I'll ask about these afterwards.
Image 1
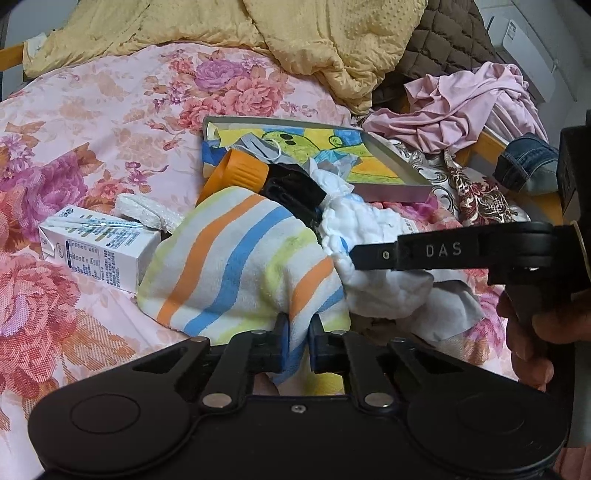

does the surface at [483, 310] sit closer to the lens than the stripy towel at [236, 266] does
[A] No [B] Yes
A

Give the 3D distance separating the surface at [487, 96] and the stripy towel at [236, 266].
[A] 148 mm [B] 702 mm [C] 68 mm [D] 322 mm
B

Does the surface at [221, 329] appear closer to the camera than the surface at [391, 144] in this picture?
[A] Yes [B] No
A

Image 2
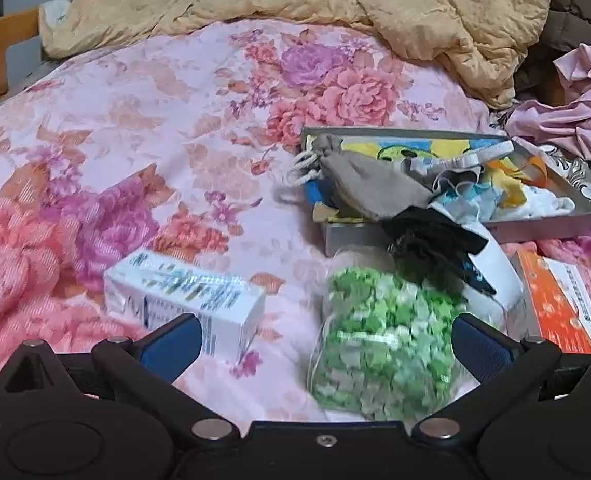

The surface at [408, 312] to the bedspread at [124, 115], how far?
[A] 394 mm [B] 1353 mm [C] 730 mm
A

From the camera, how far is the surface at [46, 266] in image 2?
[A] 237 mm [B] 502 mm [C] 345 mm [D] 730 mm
A

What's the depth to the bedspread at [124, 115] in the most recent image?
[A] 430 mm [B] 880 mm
A

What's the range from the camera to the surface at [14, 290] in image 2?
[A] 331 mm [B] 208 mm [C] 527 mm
B

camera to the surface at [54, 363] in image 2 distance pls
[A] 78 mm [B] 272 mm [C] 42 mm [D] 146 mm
A

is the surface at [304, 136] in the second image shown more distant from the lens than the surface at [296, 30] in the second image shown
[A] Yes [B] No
B

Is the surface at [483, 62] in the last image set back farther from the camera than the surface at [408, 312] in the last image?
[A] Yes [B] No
A

